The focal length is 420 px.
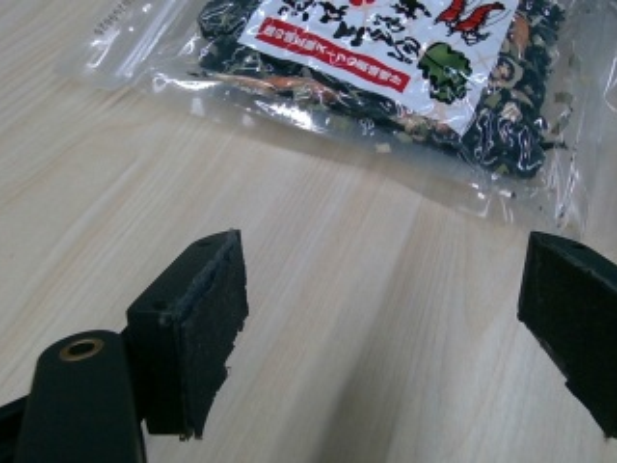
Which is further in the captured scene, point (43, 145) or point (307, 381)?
point (43, 145)

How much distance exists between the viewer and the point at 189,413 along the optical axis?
7.2cm

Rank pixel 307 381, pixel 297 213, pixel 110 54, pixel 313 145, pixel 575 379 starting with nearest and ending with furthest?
pixel 575 379 → pixel 307 381 → pixel 297 213 → pixel 313 145 → pixel 110 54

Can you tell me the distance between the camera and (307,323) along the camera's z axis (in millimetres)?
155

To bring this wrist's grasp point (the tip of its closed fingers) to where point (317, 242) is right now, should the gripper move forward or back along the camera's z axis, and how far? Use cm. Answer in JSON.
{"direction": "forward", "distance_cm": 6.1}

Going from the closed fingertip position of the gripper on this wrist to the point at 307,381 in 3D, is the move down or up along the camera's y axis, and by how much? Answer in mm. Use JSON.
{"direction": "down", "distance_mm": 44}

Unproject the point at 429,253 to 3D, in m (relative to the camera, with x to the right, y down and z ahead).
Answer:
(0.050, 0.009, 0.171)

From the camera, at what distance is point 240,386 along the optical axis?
5.64 inches

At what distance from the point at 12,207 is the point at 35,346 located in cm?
6.2

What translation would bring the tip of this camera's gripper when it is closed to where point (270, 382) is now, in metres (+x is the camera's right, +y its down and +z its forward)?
(-0.033, 0.044, 0.032)

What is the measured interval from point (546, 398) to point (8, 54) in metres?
0.292

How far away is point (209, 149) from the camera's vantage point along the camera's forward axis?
0.197 meters

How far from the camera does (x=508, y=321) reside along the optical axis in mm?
156

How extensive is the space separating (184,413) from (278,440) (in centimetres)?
7.4

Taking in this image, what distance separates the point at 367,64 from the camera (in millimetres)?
208

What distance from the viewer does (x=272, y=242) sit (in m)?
0.173

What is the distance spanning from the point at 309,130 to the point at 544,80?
138mm

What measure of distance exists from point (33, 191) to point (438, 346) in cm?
17.4

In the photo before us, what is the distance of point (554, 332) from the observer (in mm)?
84

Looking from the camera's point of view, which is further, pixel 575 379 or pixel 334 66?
pixel 334 66

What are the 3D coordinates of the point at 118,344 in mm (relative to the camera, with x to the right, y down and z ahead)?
(-30, 18, 69)

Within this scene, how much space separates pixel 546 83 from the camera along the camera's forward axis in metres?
0.221

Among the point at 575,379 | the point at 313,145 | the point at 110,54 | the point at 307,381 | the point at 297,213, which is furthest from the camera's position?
the point at 110,54

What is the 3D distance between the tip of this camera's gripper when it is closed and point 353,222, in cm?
6.7

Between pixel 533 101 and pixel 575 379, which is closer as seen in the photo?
pixel 575 379

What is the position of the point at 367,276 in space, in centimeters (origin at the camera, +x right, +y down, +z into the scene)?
(2.4, 1.8, 16.5)

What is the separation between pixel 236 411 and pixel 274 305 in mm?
38
